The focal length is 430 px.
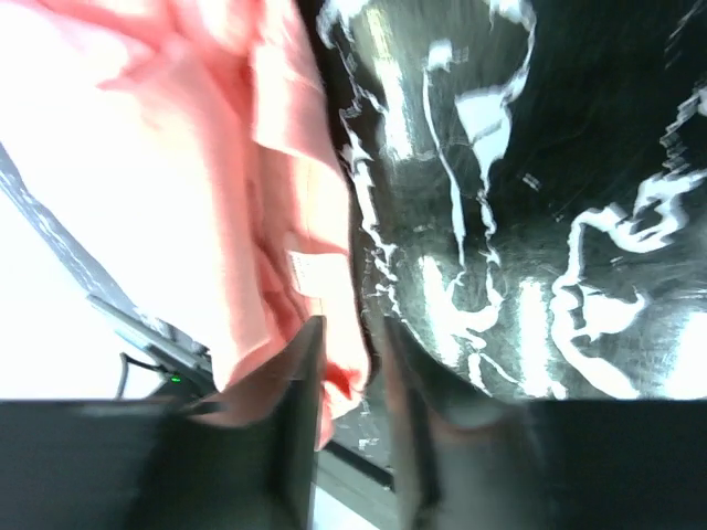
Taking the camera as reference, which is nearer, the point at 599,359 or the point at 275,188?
the point at 599,359

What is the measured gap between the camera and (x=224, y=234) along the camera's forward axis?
139mm

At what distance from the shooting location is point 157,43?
0.121 m

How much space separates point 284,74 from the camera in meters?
0.118

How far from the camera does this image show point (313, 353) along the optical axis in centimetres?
10.9

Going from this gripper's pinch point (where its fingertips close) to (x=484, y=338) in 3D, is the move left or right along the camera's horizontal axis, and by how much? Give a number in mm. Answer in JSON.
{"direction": "right", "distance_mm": 48}

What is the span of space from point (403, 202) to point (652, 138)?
0.071m

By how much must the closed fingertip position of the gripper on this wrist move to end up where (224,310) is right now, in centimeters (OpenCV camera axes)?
(-4.5, -0.5, 0.2)

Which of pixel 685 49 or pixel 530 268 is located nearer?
pixel 685 49

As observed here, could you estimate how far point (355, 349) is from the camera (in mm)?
216

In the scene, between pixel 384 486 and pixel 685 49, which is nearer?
pixel 685 49

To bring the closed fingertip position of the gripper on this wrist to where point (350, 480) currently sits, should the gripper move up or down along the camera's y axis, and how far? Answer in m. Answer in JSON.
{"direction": "down", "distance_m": 0.175}

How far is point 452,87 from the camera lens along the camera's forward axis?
107 mm

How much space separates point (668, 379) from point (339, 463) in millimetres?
316

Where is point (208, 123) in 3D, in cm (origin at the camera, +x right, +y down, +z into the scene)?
(-4.3, -4.2, 12.3)

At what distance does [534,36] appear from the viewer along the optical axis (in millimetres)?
89

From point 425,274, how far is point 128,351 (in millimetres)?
764

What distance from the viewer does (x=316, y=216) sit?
0.167 metres

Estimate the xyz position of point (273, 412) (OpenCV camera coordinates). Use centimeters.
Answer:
(-1.4, 2.3, 7.0)

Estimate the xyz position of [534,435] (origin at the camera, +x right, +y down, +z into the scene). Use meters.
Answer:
(0.014, 0.013, 0.033)

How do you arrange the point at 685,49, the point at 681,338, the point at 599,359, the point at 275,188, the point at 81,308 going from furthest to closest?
the point at 81,308, the point at 275,188, the point at 599,359, the point at 681,338, the point at 685,49

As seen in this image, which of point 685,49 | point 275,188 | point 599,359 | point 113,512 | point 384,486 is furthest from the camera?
point 384,486

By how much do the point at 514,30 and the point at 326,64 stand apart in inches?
2.21

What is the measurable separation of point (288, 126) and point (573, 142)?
0.240ft

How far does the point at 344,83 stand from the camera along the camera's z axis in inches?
4.99

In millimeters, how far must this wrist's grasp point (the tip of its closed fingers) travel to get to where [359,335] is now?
60
